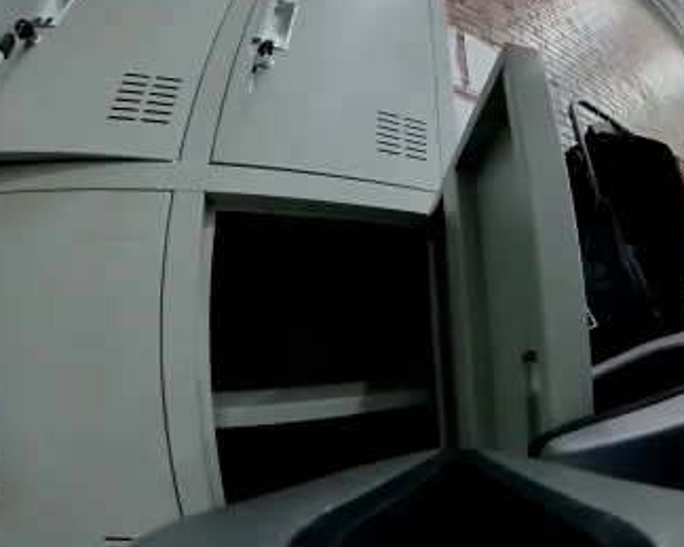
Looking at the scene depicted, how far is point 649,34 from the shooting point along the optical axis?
1679mm

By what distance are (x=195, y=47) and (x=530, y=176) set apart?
40.8 cm

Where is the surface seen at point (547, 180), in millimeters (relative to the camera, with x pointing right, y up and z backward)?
(95, 47, -128)

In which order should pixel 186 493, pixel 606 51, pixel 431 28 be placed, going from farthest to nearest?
pixel 606 51 > pixel 431 28 > pixel 186 493

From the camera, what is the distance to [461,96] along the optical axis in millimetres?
946

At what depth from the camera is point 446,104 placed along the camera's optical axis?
409 mm

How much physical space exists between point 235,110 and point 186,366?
26.3cm

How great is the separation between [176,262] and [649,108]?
102.78 inches

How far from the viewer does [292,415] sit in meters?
0.309

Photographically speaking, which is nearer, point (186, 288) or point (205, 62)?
point (186, 288)

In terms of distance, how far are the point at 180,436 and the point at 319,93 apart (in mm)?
385

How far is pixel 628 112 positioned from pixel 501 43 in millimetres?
986

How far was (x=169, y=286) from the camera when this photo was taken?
299mm

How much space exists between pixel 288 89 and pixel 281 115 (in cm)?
3.7

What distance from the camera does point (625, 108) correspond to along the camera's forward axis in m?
1.250

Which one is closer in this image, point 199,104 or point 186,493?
point 186,493

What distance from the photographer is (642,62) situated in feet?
4.864

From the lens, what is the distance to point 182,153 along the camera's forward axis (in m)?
0.324

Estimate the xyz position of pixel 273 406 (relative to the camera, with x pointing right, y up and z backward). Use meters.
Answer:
(-0.071, -0.128, -0.308)

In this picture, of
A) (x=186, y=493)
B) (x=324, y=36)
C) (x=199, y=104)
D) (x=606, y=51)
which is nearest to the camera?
(x=186, y=493)

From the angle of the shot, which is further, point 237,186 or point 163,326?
point 237,186

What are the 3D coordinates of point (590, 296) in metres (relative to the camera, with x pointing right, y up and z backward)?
(0.569, -0.050, -0.591)

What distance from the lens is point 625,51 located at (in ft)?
4.661
